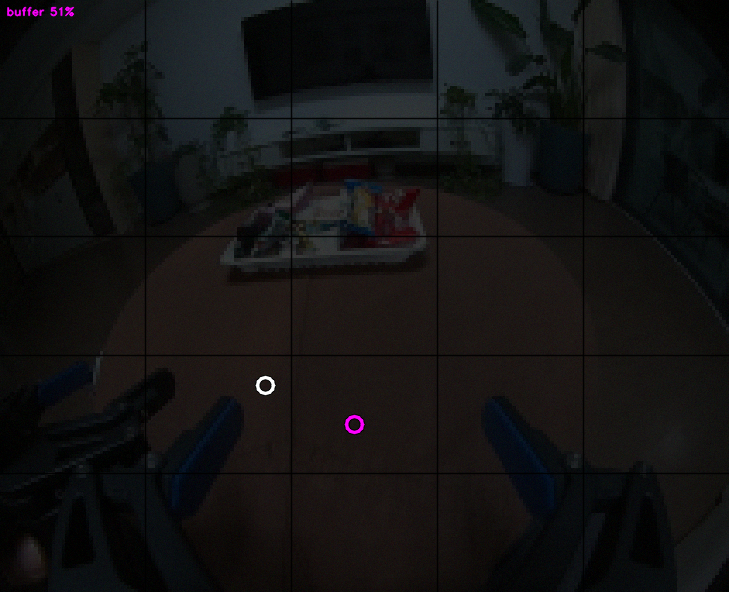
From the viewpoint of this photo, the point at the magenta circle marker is 22.0 cm away.
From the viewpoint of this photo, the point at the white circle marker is 25.8 cm away.
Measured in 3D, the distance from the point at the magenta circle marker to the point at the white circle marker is 9.7 cm.
